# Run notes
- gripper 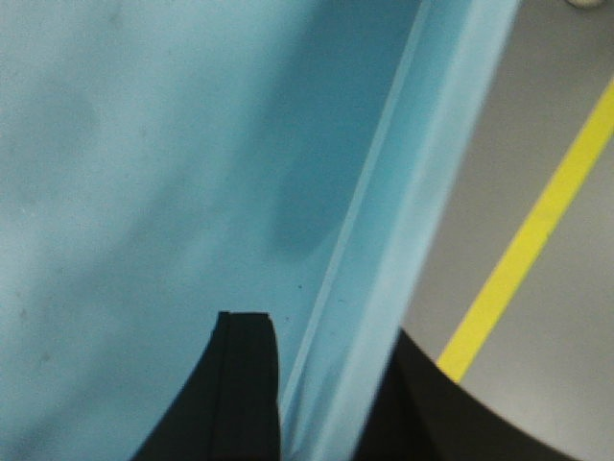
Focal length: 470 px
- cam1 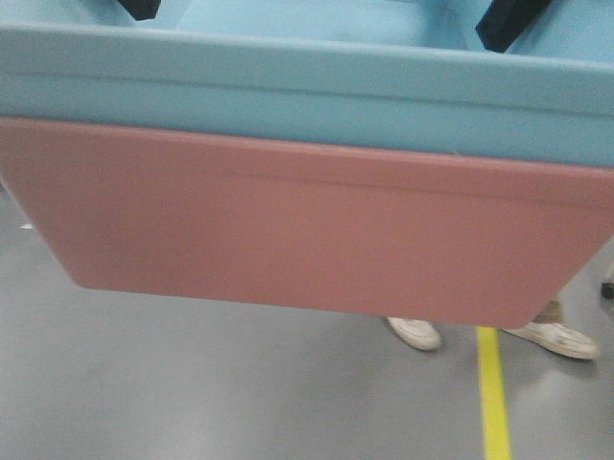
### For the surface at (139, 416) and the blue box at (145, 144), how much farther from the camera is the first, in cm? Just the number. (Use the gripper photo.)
2.8

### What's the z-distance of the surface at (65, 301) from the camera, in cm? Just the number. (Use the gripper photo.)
15.7

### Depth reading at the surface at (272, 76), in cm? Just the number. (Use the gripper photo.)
15.1

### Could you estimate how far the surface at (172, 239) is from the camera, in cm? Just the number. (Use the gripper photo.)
15.3

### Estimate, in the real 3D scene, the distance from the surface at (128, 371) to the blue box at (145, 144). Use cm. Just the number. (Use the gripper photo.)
8.0

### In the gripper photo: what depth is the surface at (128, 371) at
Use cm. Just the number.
16.8

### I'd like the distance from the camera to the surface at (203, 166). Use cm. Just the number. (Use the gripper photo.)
15.3

